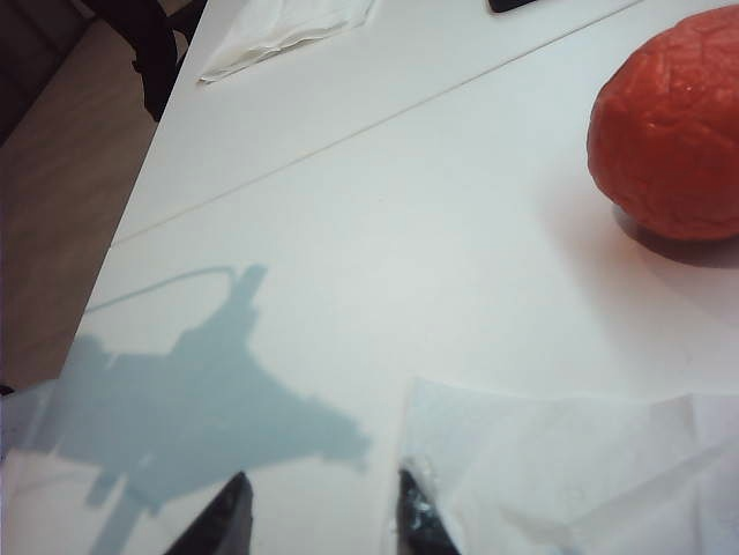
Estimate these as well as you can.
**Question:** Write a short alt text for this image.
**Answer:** A gripper reaches over a white table holding a round red object and white sheets.

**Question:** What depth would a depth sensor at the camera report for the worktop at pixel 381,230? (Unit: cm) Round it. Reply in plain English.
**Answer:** Close to 28 cm.

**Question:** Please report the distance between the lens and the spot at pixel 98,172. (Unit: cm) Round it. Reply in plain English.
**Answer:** The camera is 267 cm from the spot at pixel 98,172.

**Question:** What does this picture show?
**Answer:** A white table seen from above, with a wrinkled red ball-like object, thin white tissue-like sheets, and the shadow of a robot or gripper whose dark finger tips show at the bottom edge.

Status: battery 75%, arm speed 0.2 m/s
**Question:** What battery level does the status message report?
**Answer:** 75%

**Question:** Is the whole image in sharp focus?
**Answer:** No, the gripper tips are blurry.

